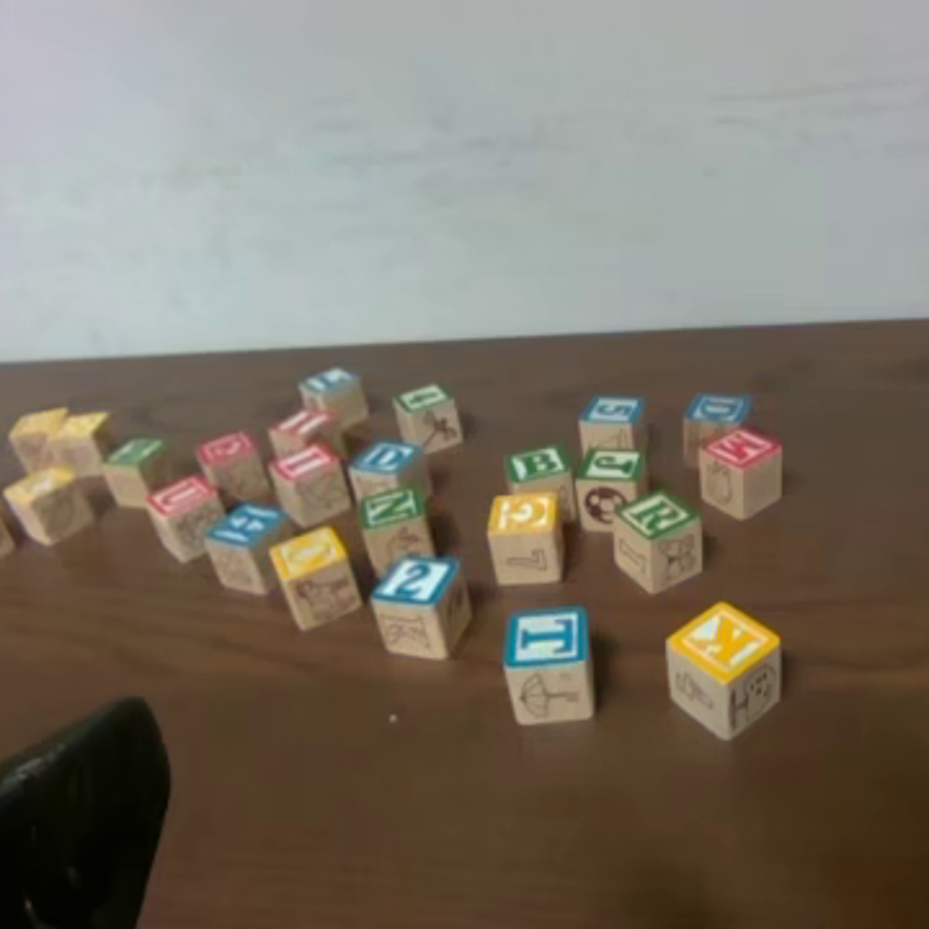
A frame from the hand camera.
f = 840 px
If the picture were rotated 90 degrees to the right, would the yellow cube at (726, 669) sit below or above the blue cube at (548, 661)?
below

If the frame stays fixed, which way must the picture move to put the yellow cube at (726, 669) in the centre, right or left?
left

